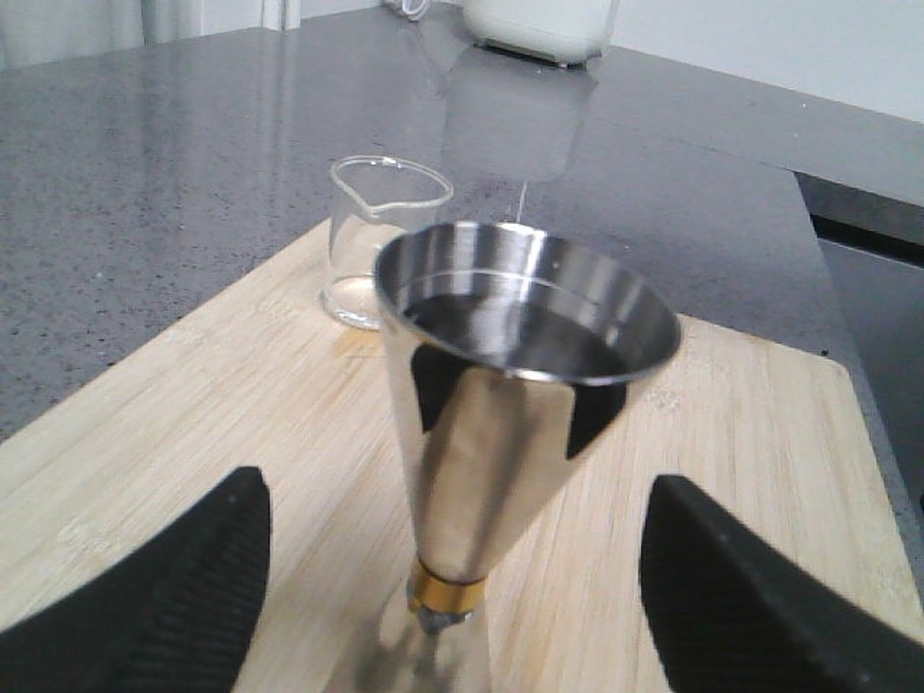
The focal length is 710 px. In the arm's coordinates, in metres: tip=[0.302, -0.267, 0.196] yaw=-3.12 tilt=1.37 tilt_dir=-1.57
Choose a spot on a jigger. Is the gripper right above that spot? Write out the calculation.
Jigger: at (521, 335)
Where the gripper would land: (460, 519)
Gap right in the image ≈ 0.006 m
Gap up in the image ≈ 0.017 m
Image right, in the arm's axes = (cos(yaw), sin(yaw)) = (cos(-3.12), sin(-3.12)) = (-1.000, -0.022)
Image up, in the arm's axes = (-sin(yaw), cos(yaw)) = (0.022, -1.000)
Move = gap right × image right + gap up × image up = 0.006 × (-1.000, -0.022) + 0.017 × (0.022, -1.000) = (-0.006, -0.017) m
Target = tip + move = (0.302, -0.267) + (-0.006, -0.017) = (0.296, -0.284) m
Distance to move = √((-0.006)² + (-0.017)²) = 0.018 m
Lined up (within 0.02 m)? 0.018 < 0.02, so yes
